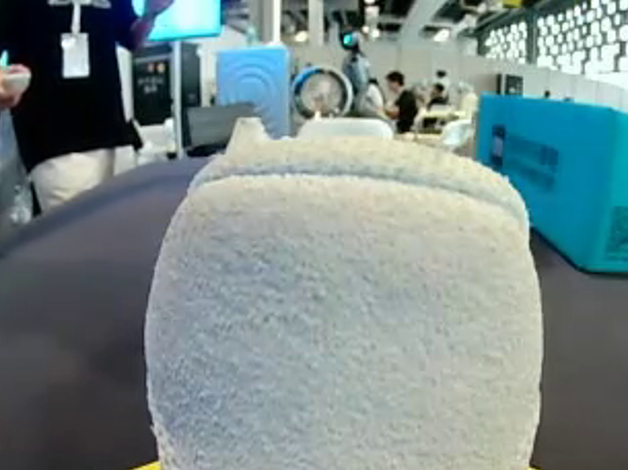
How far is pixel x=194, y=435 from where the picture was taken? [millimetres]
58 mm.
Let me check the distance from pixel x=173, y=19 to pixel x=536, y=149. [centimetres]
172.4 cm.
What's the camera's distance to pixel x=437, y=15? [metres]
6.991 m.
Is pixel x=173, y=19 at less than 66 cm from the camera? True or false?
False.
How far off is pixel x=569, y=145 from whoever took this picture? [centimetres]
34.3 cm.
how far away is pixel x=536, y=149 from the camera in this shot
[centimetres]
41.4 cm.
